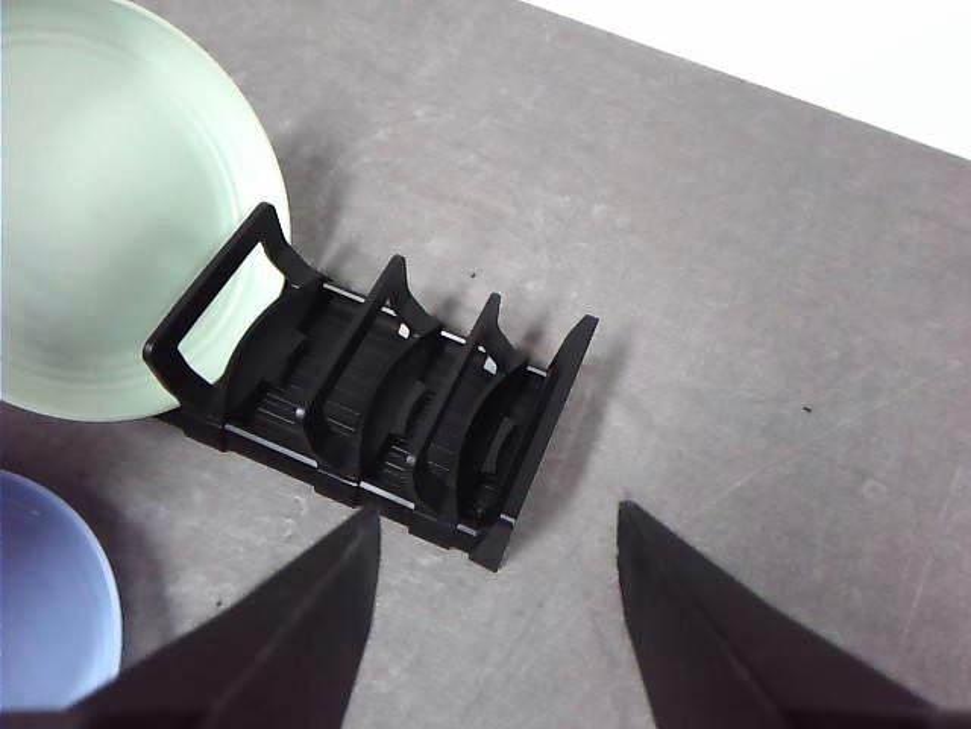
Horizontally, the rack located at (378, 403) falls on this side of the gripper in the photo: left
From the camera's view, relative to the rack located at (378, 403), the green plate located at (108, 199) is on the left.
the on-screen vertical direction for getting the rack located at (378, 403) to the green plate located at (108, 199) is up
